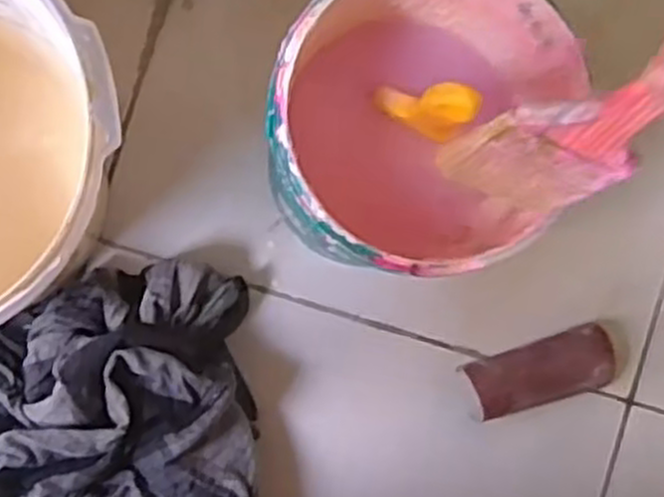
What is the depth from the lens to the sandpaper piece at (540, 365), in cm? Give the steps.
Edge pixels: (475, 397), (618, 349)
True size across the line of sight: about 10.3 cm
Size in pixels = sqrt((618 - 475)^2 + (397 - 349)^2) = 151 px
Focal length: about 800 px
Distance from the camera = focal length * true size / size in pixels = 800 * 10.3 / 151 = 54.6 cm
